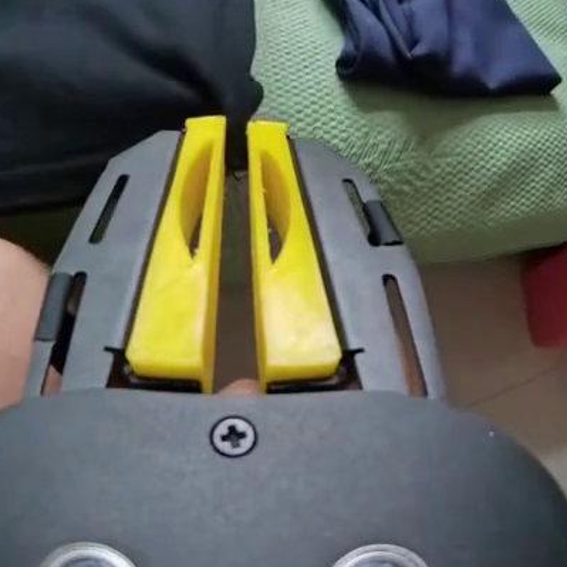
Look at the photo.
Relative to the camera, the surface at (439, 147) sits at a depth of 32 centimeters.
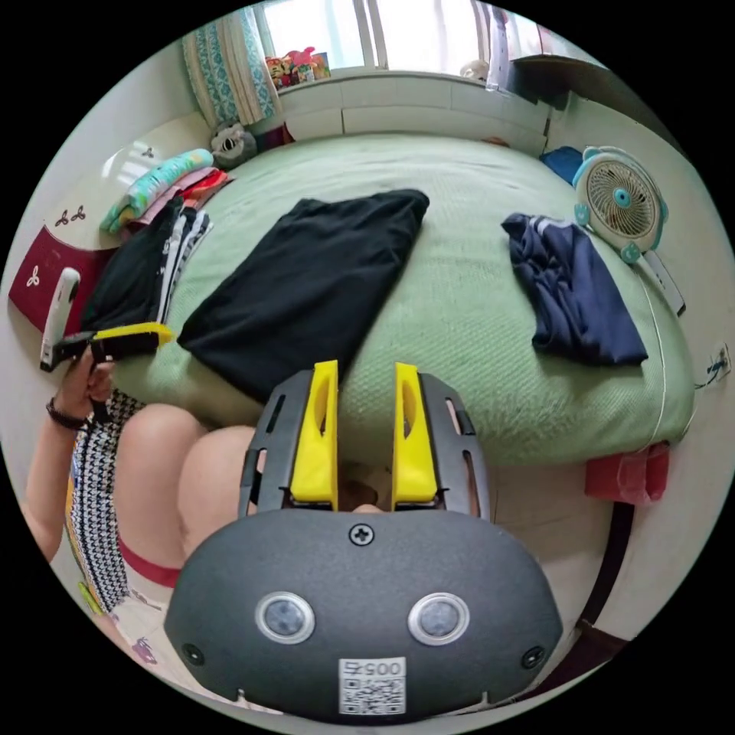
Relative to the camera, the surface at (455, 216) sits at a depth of 32 centimeters.
